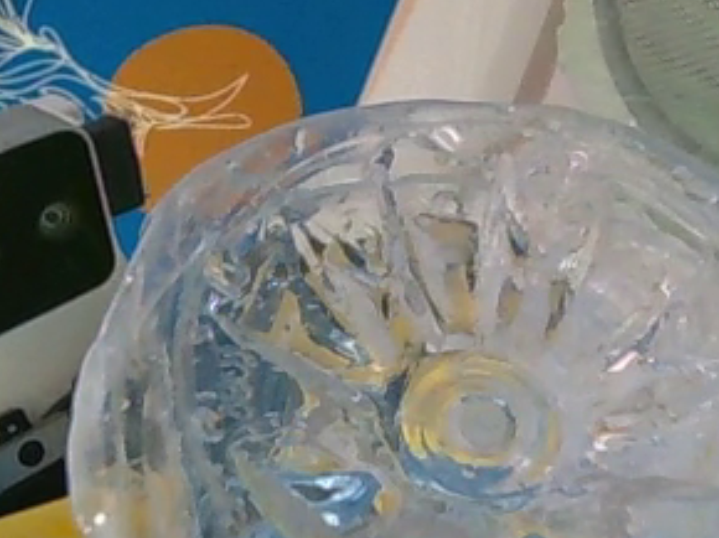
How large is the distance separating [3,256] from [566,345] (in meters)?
0.172

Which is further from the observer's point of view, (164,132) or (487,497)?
(164,132)

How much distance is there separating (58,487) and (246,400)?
6.93 inches

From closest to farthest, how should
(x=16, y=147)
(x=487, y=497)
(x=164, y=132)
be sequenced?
1. (x=487, y=497)
2. (x=16, y=147)
3. (x=164, y=132)

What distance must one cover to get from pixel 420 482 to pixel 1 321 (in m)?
0.177

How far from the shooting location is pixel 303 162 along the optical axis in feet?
0.285

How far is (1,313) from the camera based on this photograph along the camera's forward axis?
22.4 centimetres

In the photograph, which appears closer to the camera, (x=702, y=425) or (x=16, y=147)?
(x=702, y=425)

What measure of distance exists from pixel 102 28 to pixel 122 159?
52.9 centimetres

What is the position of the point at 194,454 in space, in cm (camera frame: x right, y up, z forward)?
(-1.1, -1.3, 7.1)

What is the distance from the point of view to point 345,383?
7.5 centimetres

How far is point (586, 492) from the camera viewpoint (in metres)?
0.067

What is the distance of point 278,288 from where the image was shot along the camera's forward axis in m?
0.081

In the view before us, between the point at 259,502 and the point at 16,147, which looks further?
the point at 16,147

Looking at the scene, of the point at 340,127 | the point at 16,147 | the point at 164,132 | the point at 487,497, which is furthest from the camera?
the point at 164,132

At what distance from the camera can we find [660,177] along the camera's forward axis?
8.2 centimetres

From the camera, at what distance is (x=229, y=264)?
81mm

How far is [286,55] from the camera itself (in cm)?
78.1

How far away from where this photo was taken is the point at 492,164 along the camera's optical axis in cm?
8.6

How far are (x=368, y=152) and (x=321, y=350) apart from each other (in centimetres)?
2.0

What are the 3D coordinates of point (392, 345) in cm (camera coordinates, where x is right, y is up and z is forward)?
(0.3, -0.6, 7.7)

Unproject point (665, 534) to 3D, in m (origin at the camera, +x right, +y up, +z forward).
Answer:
(0.020, -0.017, 0.064)
